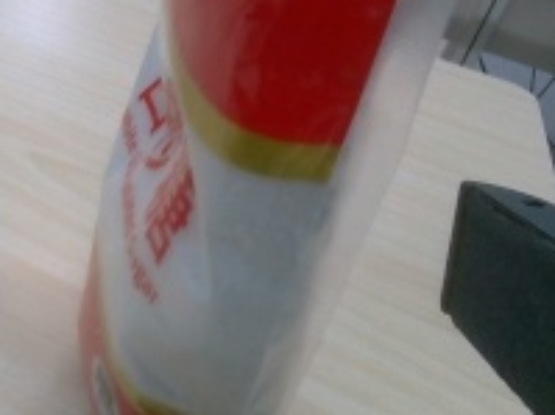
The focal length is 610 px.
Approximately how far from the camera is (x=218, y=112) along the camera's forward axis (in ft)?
0.303

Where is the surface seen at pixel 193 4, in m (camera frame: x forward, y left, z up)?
(0.095, 0.013, 0.033)

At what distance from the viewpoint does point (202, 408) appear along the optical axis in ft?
0.422

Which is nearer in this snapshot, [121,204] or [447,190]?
[121,204]

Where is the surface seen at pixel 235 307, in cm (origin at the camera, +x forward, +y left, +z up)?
(10.9, 0.8, -1.8)

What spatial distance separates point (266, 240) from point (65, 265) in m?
0.167

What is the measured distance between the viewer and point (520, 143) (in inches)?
18.07

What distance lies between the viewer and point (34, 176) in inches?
10.85

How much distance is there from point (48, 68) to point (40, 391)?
9.02 inches

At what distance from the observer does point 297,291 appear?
102 millimetres

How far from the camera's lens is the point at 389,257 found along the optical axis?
1.018ft

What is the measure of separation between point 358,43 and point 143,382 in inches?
3.54

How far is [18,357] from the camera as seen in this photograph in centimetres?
20.2

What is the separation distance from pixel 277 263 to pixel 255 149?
0.020 m

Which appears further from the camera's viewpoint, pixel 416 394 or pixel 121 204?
pixel 416 394

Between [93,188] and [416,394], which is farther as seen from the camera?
[93,188]

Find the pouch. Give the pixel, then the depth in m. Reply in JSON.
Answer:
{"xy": [241, 157], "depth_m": 0.093}

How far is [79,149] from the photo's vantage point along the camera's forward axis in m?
0.303
